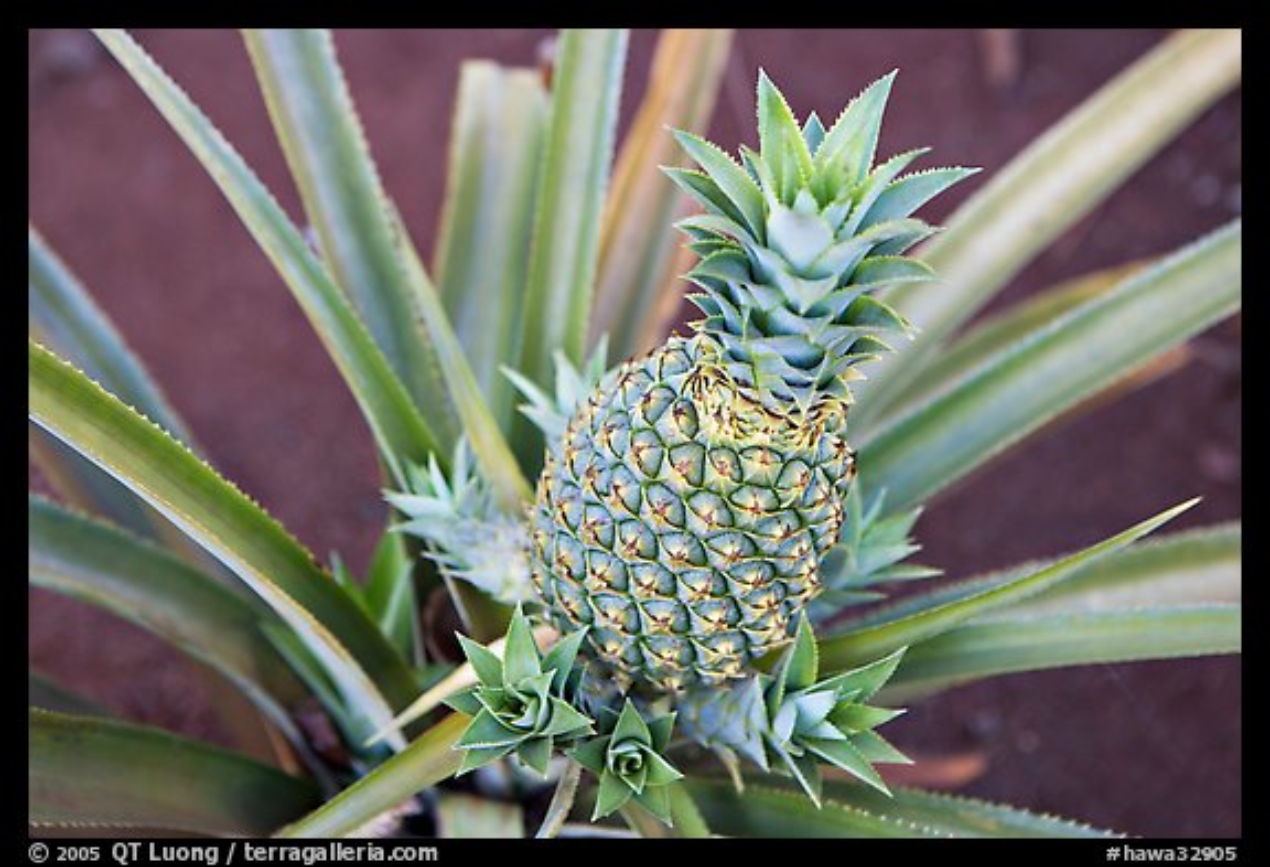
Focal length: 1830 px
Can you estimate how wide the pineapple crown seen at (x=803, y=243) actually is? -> 13.1 cm
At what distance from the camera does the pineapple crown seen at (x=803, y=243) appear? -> 70.9 cm
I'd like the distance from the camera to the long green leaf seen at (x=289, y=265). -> 84.3 cm
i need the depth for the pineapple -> 74.4 cm
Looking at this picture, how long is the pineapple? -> 27.2 cm
